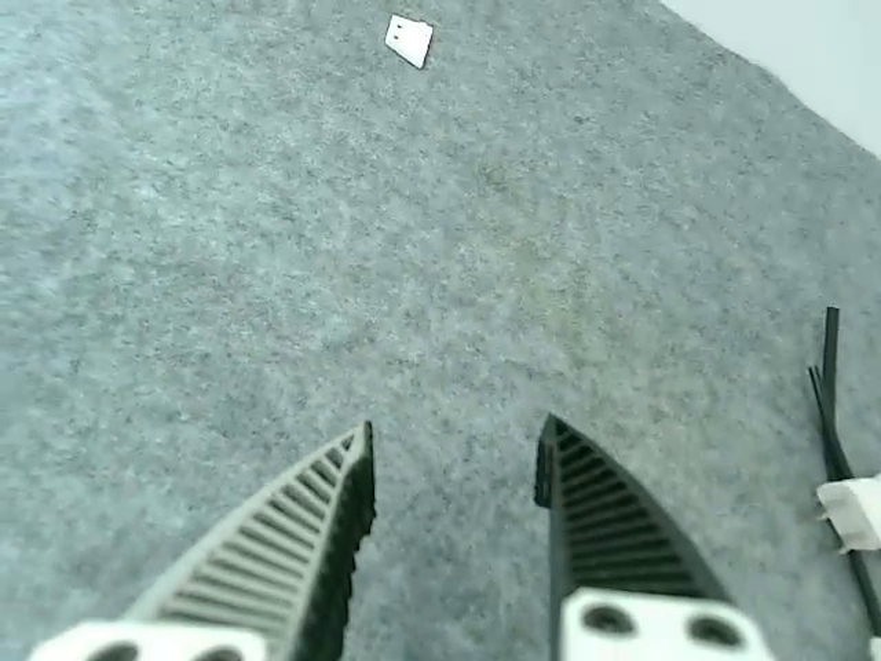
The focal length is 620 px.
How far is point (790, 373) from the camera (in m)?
0.261
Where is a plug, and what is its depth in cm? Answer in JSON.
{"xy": [854, 511], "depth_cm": 21.8}
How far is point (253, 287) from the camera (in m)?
0.217
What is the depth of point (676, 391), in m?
0.242
